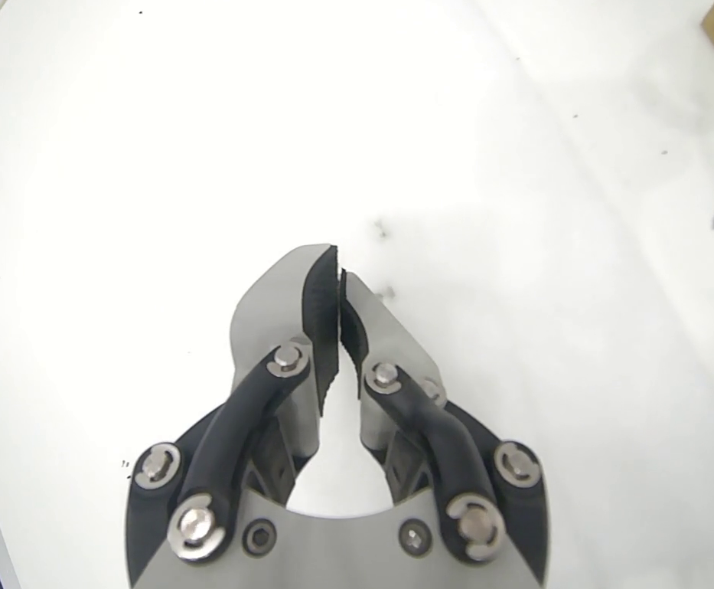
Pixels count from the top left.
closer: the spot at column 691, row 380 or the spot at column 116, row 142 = the spot at column 691, row 380
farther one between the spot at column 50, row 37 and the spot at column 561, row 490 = the spot at column 50, row 37
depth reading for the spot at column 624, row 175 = 12.9 cm
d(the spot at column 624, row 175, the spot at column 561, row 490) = 11.7 cm
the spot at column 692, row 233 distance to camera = 12.2 cm
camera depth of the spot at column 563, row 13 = 13.5 cm
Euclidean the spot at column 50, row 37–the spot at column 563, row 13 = 34.5 cm
